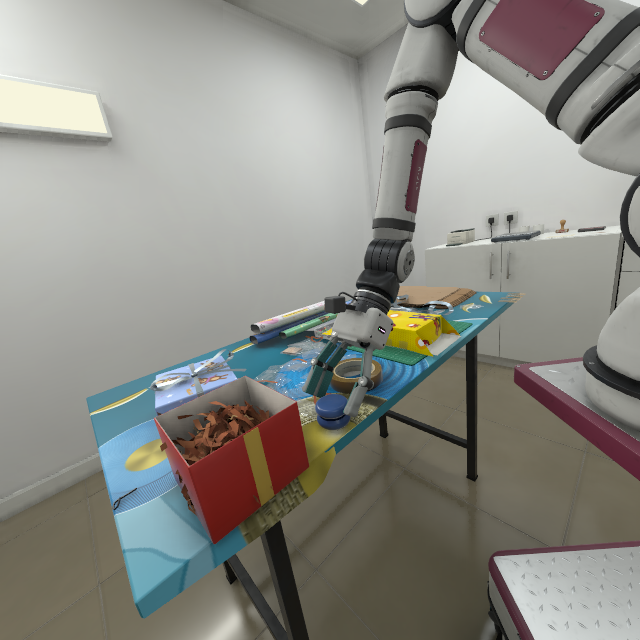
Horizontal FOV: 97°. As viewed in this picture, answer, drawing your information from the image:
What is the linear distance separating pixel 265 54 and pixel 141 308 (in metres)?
1.902

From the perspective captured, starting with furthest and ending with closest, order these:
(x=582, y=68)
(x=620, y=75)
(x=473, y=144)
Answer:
(x=473, y=144) → (x=582, y=68) → (x=620, y=75)

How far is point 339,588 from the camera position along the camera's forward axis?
867 millimetres

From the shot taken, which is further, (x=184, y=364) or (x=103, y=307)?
(x=103, y=307)

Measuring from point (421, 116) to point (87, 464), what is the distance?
6.730ft

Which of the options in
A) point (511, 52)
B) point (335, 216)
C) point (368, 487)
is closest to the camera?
point (511, 52)

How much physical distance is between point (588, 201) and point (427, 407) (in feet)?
5.287

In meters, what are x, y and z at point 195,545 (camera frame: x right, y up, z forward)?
(-0.128, -0.231, 0.292)

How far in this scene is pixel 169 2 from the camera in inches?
61.12

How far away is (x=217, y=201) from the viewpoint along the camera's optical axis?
1.835 m

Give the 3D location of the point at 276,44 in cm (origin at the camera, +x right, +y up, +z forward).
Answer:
(-30.6, 193.9, 200.0)

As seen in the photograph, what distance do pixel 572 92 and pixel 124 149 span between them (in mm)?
1877

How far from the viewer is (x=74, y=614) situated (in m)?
0.906

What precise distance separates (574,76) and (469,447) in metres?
1.173

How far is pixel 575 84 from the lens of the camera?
269mm

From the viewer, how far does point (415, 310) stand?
0.964m

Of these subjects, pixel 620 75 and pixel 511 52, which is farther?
pixel 511 52

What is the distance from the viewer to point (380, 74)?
242.8cm

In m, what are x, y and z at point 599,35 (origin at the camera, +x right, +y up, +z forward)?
(0.251, 0.256, 0.255)

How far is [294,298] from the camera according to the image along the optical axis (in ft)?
7.656

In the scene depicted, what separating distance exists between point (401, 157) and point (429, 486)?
1.222 m

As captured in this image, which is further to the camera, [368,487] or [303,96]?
[303,96]

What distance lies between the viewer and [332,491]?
47.30 inches
